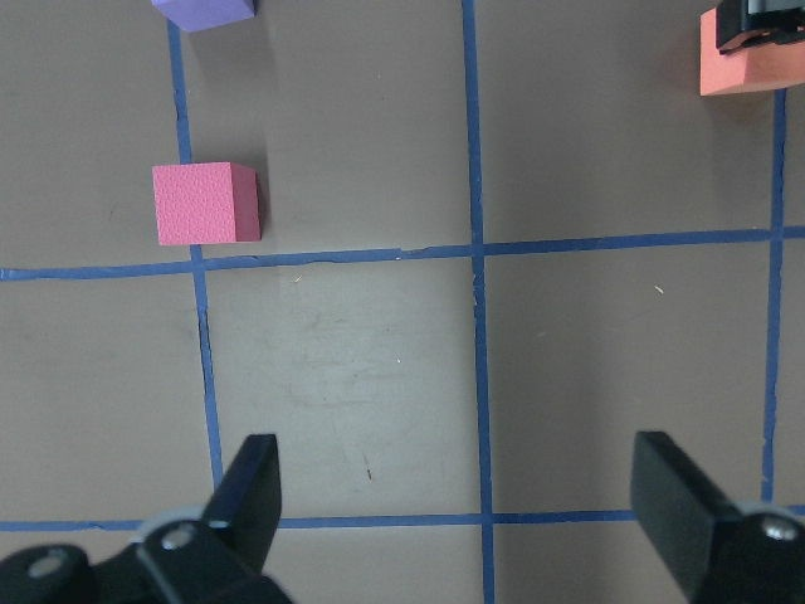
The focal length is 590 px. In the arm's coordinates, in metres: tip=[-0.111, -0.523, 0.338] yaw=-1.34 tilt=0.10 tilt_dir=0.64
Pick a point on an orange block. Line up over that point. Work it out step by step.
Orange block: pixel (770, 66)
Spot straight below the gripper: (452, 299)
Gap right in the picture ≈ 0.217 m
Gap up in the picture ≈ 0.167 m
Picture right, in the arm's axes = (cos(yaw), sin(yaw)) = (cos(-1.34), sin(-1.34)) = (0.229, -0.973)
Picture up, in the arm's axes = (-sin(yaw), cos(yaw)) = (0.973, 0.229)
Move = gap right × picture right + gap up × picture up = 0.217 × (0.229, -0.973) + 0.167 × (0.973, 0.229) = (0.212, -0.173) m
Goal = tip + move = (-0.111, -0.523) + (0.212, -0.173) = (0.101, -0.696) m
Length of the move = √(0.212² + (-0.173)²) = 0.274 m
Lined up before the move (within 0.02 m)? 0.274 ≥ 0.02, so no
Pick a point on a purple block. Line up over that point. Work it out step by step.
Purple block: pixel (194, 22)
Spot straight below the gripper: (452, 299)
Gap right in the picture ≈ -0.202 m
Gap up in the picture ≈ 0.224 m
Picture right, in the arm's axes = (cos(yaw), sin(yaw)) = (cos(-1.34), sin(-1.34)) = (0.229, -0.973)
Picture up, in the arm's axes = (-sin(yaw), cos(yaw)) = (0.973, 0.229)
Move = gap right × picture right + gap up × picture up = -0.202 × (0.229, -0.973) + 0.224 × (0.973, 0.229) = (0.172, 0.248) m
Goal = tip + move = (-0.111, -0.523) + (0.172, 0.248) = (0.061, -0.275) m
Length of the move = √(0.172² + 0.248²) = 0.302 m
Lined up before the move (within 0.02 m)? 0.302 ≥ 0.02, so no
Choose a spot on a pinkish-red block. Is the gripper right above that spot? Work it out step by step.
Pinkish-red block: pixel (205, 200)
Spot straight below the gripper: (452, 299)
Gap right in the picture ≈ -0.184 m
Gap up in the picture ≈ 0.082 m
Picture right, in the arm's axes = (cos(yaw), sin(yaw)) = (cos(-1.34), sin(-1.34)) = (0.229, -0.973)
Picture up, in the arm's axes = (-sin(yaw), cos(yaw)) = (0.973, 0.229)
Move = gap right × picture right + gap up × picture up = -0.184 × (0.229, -0.973) + 0.082 × (0.973, 0.229) = (0.038, 0.198) m
Goal = tip + move = (-0.111, -0.523) + (0.038, 0.198) = (-0.073, -0.325) m
Length of the move = √(0.038² + 0.198²) = 0.202 m
Lined up (within 0.02 m)? 0.202 ≥ 0.02, so no
